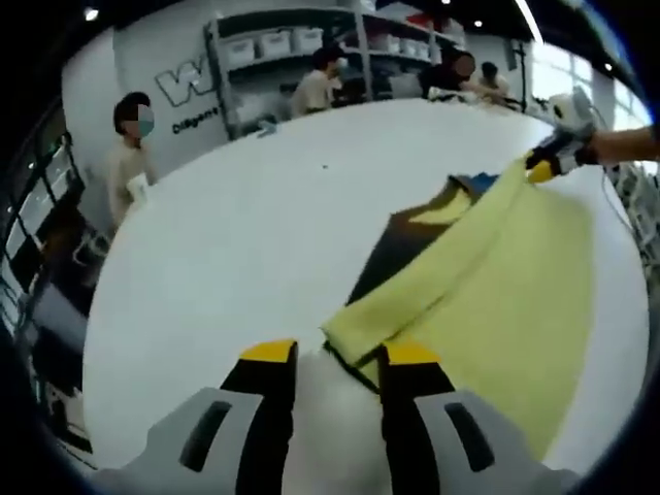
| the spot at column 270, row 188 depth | 31.8 cm. |
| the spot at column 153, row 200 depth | 44.1 cm. |
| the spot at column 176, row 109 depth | 148.0 cm. |
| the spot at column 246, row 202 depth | 29.6 cm. |
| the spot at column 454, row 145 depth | 37.5 cm. |
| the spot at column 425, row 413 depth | 5.1 cm. |
